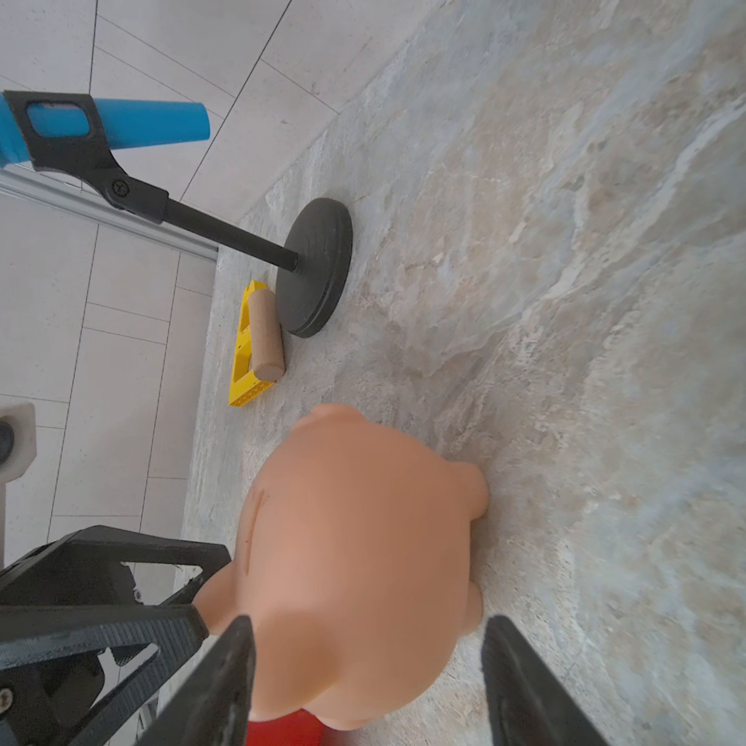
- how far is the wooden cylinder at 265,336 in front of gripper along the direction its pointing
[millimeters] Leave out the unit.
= 331
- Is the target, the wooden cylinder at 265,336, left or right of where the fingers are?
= left
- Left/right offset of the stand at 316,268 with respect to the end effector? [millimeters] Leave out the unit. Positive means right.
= -48
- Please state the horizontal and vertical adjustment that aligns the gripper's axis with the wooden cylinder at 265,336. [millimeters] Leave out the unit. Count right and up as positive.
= -105, -49
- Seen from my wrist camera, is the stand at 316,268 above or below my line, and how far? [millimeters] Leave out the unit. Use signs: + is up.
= 19
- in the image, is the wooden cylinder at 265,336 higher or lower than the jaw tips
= higher
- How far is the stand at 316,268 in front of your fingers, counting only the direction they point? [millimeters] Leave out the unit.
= 300
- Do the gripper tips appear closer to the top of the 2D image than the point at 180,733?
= yes
